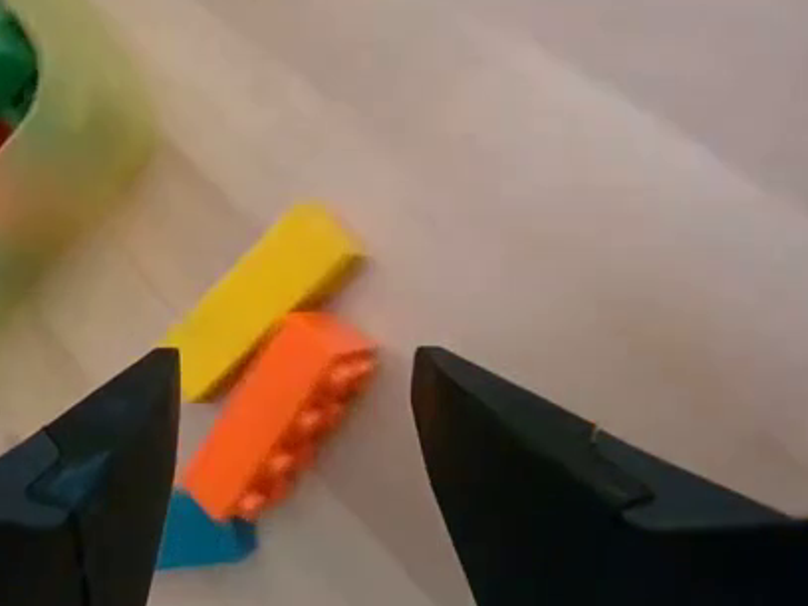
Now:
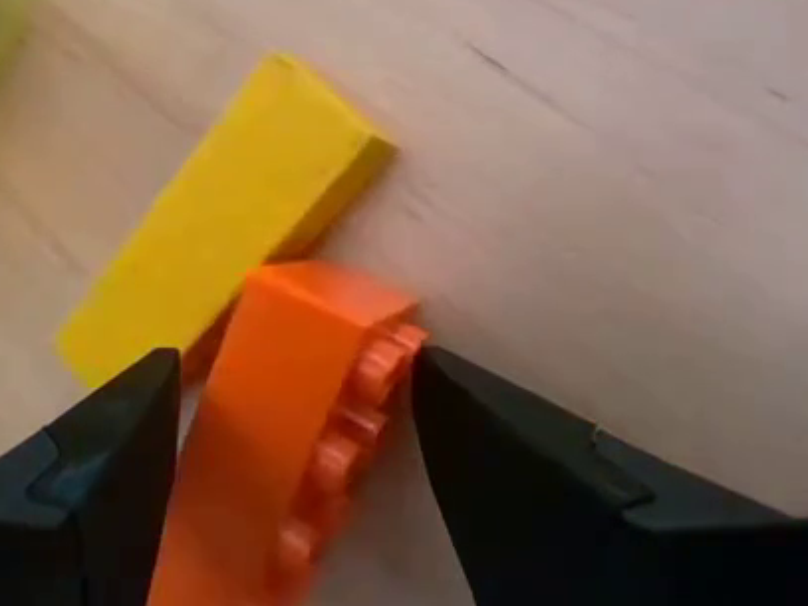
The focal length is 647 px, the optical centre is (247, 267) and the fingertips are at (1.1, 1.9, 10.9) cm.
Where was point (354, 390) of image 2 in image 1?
[326, 388]
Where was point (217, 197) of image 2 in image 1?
[262, 278]
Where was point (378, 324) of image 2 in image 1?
[343, 352]
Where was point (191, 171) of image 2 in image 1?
[250, 261]
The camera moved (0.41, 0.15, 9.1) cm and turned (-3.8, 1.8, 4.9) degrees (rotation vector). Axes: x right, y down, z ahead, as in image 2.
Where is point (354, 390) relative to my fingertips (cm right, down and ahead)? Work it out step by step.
Same point in image 1: (326, 388)
Lens distortion: small
Corrected for the turn = (326, 388) rotated by (3.8, -1.8, -4.9) degrees = (313, 338)
Disparity in y = 338 - 390 = -52 px
Pixels from centre = 338 - 267 = 71 px
Depth = (focal length × move down - pixels from centre × move ahead) / disparity = (647 × 0.15 - 71 × 9.1) / (-52) = (97.05 - 646.1) / (-52) = -549.05 / (-52) = 10.6 cm
Right of the camera = (x - centre x) × depth / focal length = (354 - 247) × 10.6 / 647 = 1.8 cm
Down from the camera = (y - centre y) × depth / focal length = (390 - 267) × 10.6 / 647 = 2.0 cm
From the fingertips = (right, down, depth) - fingertips = (1.8, 2.0, 10.6) - (1.1, 1.9, 10.9) = (0.7, 0.1, -0.3) cm
Between the fingers? yes
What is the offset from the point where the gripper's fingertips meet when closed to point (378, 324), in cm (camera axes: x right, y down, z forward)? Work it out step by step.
Same point in image 1: (343, 352)
Lens distortion: small
Corrected for the turn = (343, 352) rotated by (3.8, -1.8, -4.9) degrees = (327, 301)
Disparity in x = 327 - 378 = -51 px
Pixels from centre = 327 - 247 = 80 px
Depth = (focal length × move right - pixels from centre × move ahead) / disparity = (647 × 0.41 - 80 × 9.1) / (-51) = (265.27 - 728) / (-51) = -462.73 / (-51) = 9.1 cm
Right of the camera = (x - centre x) × depth / focal length = (378 - 247) × 9.1 / 647 = 1.8 cm
Down from the camera = (y - centre y) × depth / focal length = (324 - 267) × 9.1 / 647 = 0.8 cm
From the fingertips = (right, down, depth) - fingertips = (1.8, 0.8, 9.1) - (1.1, 1.9, 10.9) = (0.7, -1.1, -1.8) cm
Between the fingers? maybe
